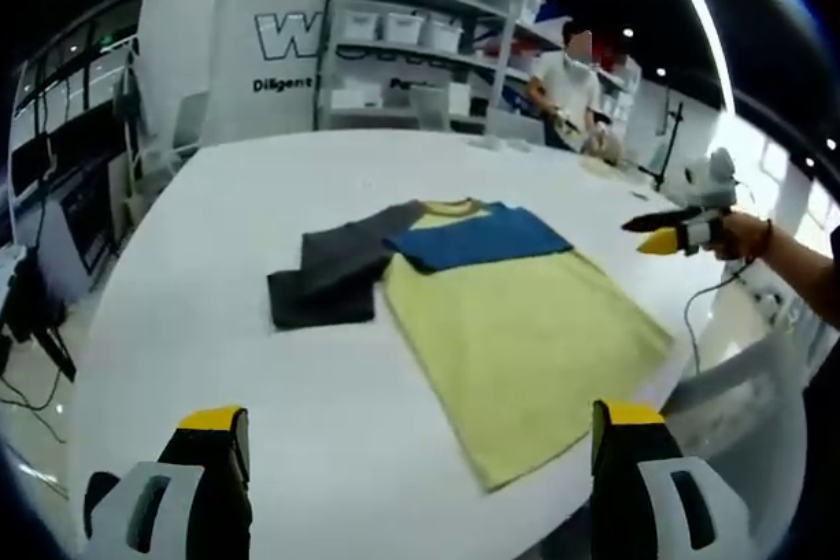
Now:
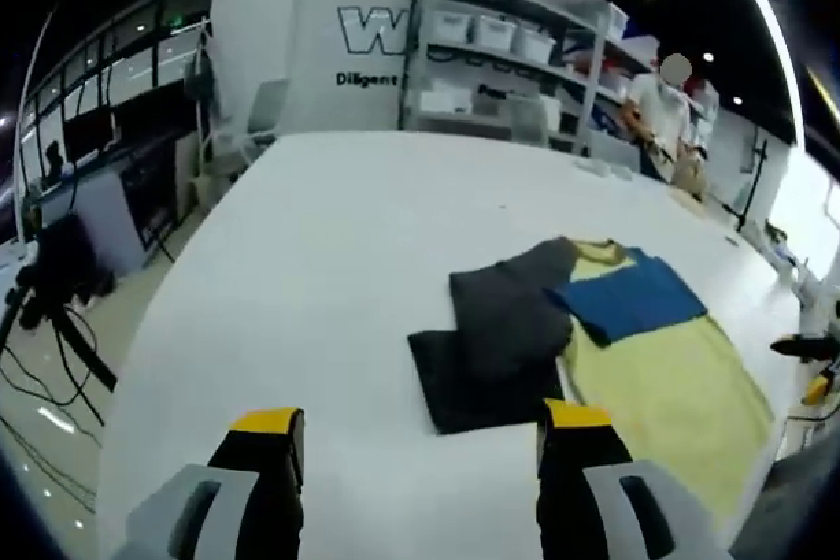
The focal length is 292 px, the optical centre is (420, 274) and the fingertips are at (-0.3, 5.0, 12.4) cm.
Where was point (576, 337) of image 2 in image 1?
[393, 267]
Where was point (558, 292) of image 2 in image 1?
[391, 238]
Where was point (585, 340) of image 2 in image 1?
[407, 269]
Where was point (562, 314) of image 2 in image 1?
[388, 252]
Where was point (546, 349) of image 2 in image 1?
[364, 277]
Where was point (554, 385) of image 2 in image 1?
[370, 301]
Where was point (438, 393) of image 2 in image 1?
[279, 306]
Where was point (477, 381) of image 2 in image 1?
[307, 298]
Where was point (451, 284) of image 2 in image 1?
[304, 241]
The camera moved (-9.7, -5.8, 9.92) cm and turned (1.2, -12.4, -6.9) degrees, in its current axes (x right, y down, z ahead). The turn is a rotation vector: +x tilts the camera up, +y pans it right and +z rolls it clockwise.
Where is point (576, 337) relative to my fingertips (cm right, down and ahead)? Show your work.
Match in image 1: (393, 267)
Lens distortion: too large to triangulate
Depth ≈ 24.1 cm
Right of the camera ≈ 14.6 cm
Down from the camera ≈ 5.9 cm
Offset = (right, down, depth) - fingertips = (14.6, 5.9, 24.1) - (-0.3, 5.0, 12.4) = (14.9, 0.9, 11.7) cm
Between the fingers? no
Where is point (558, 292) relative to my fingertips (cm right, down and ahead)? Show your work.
Match in image 1: (391, 238)
Lens distortion: too large to triangulate
Depth ≈ 28.9 cm
Right of the camera ≈ 14.8 cm
Down from the camera ≈ 1.9 cm
Offset = (right, down, depth) - fingertips = (14.8, 1.9, 28.9) - (-0.3, 5.0, 12.4) = (15.1, -3.1, 16.5) cm
Between the fingers? no
